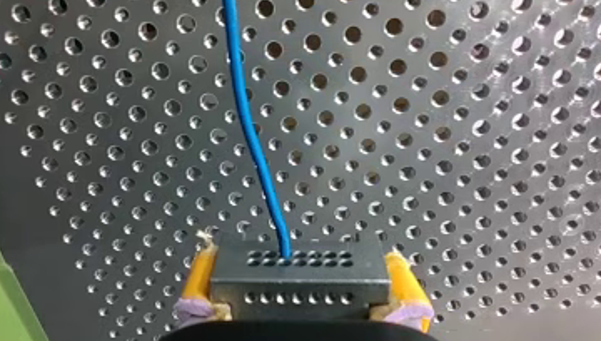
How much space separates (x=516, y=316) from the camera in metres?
0.33

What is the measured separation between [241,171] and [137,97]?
0.07 m

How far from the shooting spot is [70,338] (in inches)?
13.73

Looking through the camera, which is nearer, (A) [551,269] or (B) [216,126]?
(B) [216,126]

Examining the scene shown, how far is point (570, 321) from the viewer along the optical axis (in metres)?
0.33

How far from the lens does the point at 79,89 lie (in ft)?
0.88

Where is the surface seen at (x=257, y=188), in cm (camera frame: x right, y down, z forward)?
(-2.5, 1.0, 29.2)

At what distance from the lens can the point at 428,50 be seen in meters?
0.26

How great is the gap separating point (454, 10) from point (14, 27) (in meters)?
0.22

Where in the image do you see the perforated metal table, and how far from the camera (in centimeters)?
[479,146], 27.6 centimeters

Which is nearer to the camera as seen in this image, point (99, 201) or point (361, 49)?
point (361, 49)

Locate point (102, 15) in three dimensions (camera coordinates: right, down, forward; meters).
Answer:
(-0.098, -0.076, 0.252)

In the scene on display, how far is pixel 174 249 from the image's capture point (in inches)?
12.41

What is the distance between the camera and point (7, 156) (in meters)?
0.29

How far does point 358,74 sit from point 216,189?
10.5cm

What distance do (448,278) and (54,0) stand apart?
27.3cm

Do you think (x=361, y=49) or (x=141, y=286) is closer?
(x=361, y=49)

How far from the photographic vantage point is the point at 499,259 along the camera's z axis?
0.31 metres

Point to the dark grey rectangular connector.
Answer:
[297, 279]
